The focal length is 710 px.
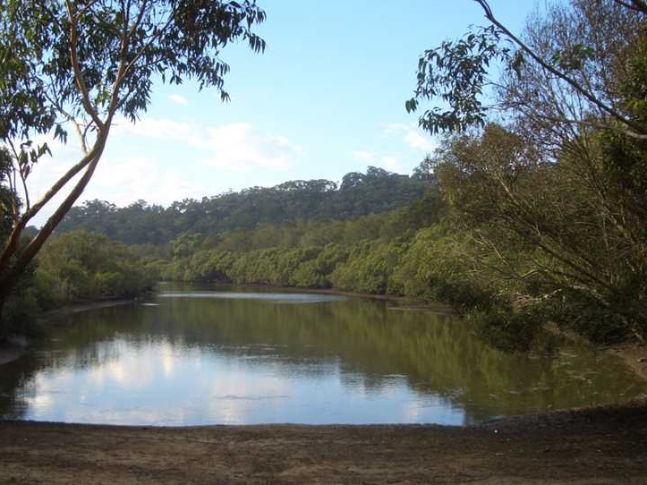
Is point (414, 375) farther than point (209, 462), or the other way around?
point (414, 375)

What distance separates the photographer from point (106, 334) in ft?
105

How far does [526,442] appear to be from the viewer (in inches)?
431

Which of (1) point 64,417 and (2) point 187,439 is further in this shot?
(1) point 64,417

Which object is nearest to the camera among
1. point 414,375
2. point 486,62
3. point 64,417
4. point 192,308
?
point 486,62

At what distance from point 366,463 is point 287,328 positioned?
82.5 feet

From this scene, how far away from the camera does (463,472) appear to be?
862cm

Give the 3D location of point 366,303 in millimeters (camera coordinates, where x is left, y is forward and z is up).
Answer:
(-3208, 52901, -4588)

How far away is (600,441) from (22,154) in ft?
29.8

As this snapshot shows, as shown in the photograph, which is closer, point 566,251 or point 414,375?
point 566,251

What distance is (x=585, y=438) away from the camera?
11.2 m

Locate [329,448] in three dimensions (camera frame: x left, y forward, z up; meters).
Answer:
(-0.09, 10.41, -3.04)

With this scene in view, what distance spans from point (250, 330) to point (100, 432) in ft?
72.8

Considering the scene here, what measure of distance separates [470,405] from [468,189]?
6.59 m

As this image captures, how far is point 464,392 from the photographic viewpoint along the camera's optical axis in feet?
59.7

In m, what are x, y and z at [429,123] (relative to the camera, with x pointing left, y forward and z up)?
(-1.22, 8.18, 1.37)

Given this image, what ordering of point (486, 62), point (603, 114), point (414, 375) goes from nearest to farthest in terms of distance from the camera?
point (486, 62) → point (603, 114) → point (414, 375)

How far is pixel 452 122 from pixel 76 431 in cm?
782

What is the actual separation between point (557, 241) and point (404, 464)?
4.23 meters

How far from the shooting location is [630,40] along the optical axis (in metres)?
9.71

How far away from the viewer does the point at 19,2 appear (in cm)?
671

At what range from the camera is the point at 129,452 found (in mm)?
9744

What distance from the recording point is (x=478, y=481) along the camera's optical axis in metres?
7.99
